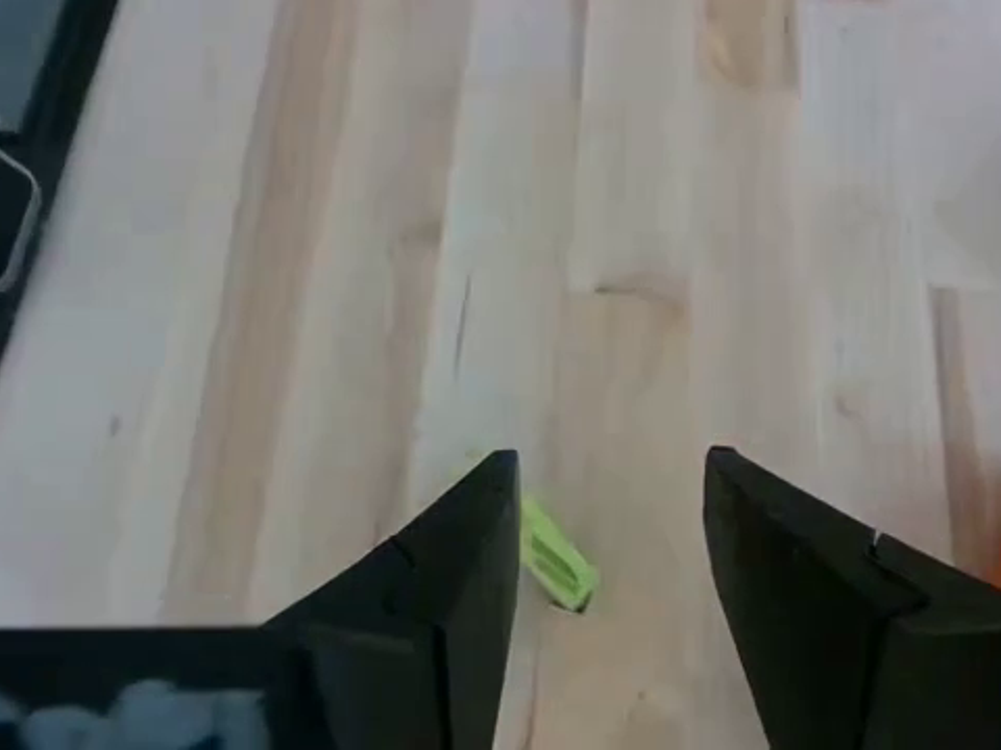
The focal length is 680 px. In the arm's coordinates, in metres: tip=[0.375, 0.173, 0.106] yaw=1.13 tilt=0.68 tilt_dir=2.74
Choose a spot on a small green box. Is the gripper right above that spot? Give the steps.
Small green box: at (555, 561)
Spot straight below the gripper: (608, 545)
Gap right in the image ≈ -0.016 m
Gap up in the image ≈ -0.006 m
Image right, in the arm's axes = (cos(yaw), sin(yaw)) = (cos(1.13), sin(1.13)) = (0.427, 0.904)
Image up, in the arm's axes = (-sin(yaw), cos(yaw)) = (-0.904, 0.427)
Move = gap right × image right + gap up × image up = -0.016 × (0.427, 0.904) + (-0.006) × (-0.904, 0.427) = (-0.001, -0.017) m
Target = tip + move = (0.375, 0.173) + (-0.001, -0.017) = (0.374, 0.156) m
Distance to move = √((-0.001)² + (-0.017)²) = 0.017 m
Lined up (within 0.02 m)? 0.017 < 0.02, so yes
